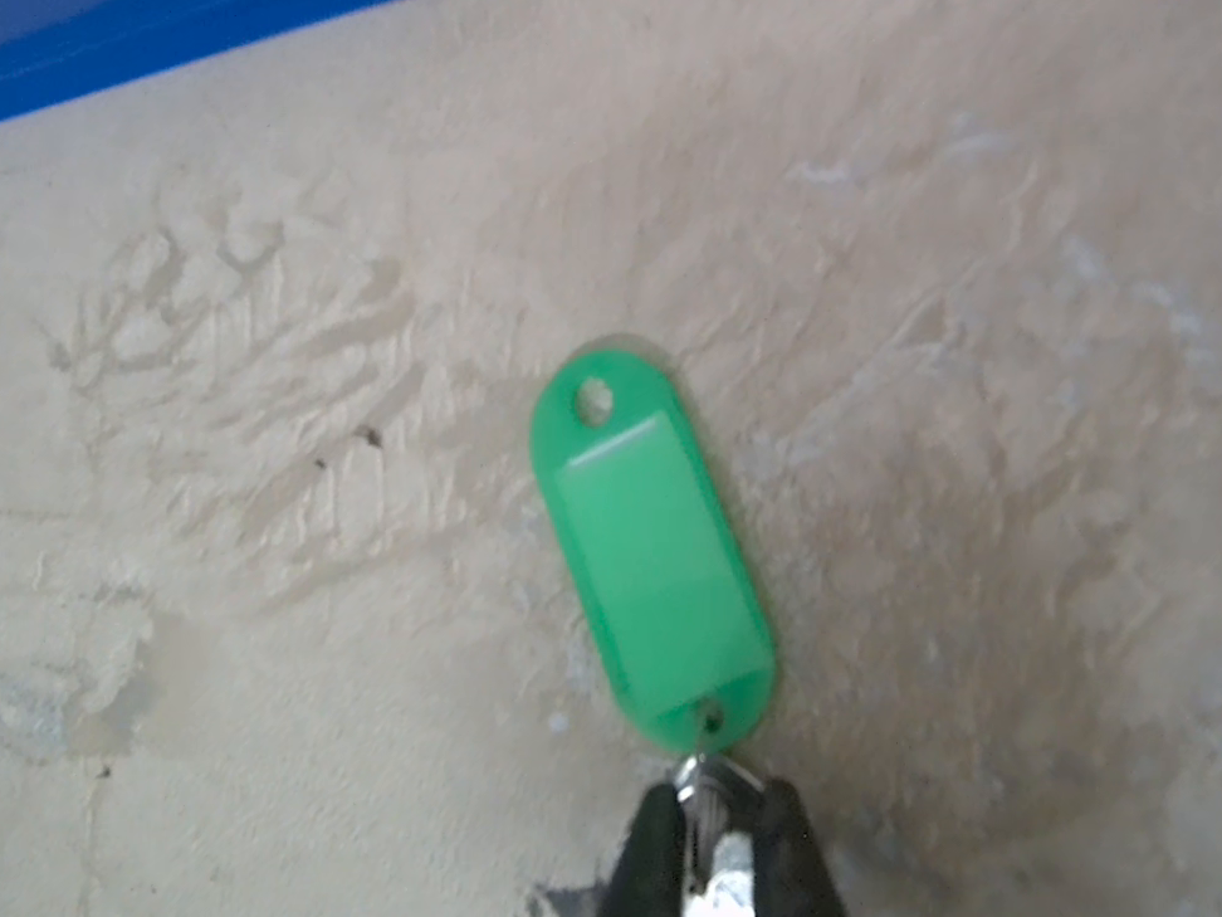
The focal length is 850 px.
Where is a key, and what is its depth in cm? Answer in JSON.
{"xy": [648, 539], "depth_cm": 10.6}
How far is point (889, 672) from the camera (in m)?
0.100
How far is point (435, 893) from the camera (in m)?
0.118
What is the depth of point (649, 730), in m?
0.106
